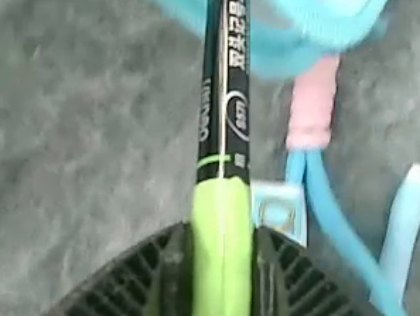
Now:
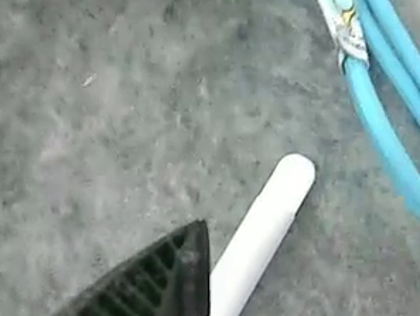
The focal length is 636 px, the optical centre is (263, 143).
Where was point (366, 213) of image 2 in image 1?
hidden
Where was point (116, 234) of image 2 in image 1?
hidden
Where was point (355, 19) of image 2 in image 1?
moved
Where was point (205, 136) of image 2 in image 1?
hidden
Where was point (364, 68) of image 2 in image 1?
moved
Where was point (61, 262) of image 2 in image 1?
out of view
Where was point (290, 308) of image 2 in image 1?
out of view
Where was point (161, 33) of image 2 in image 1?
hidden
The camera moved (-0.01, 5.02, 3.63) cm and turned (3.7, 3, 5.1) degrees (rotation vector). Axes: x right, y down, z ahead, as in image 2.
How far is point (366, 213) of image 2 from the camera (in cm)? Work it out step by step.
Same point in image 1: hidden, so can't triangulate
Depth by eye ≈ 18.9 cm
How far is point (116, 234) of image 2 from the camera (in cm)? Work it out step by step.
Same point in image 1: hidden, so can't triangulate
Depth by eye ≈ 17.3 cm
